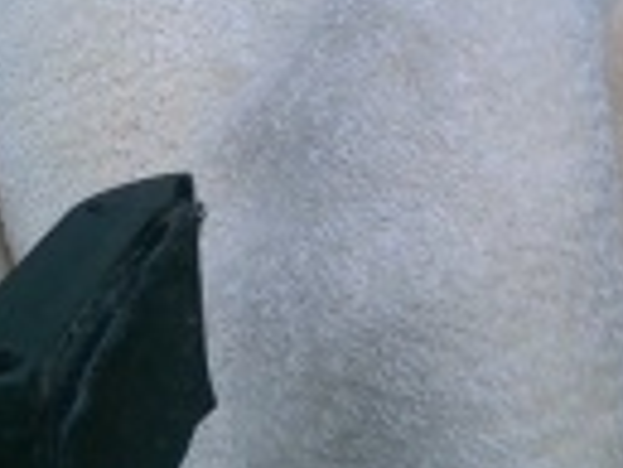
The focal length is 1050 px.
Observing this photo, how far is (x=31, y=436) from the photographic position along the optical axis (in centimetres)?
6.9

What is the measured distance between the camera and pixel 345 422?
133 mm

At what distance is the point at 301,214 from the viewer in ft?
0.49

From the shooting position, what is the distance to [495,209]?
0.14 m

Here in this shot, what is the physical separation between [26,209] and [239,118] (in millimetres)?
40

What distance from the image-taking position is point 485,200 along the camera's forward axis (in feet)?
0.45

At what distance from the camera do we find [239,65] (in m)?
0.19

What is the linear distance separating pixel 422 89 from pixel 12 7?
0.279ft

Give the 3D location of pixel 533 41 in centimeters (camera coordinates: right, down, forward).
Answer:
(3.3, -2.8, 15.0)

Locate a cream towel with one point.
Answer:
(466, 306)

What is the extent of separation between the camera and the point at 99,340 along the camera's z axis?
0.08 m

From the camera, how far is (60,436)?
72mm

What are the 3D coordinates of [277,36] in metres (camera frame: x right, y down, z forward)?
(-0.006, -0.036, 0.189)
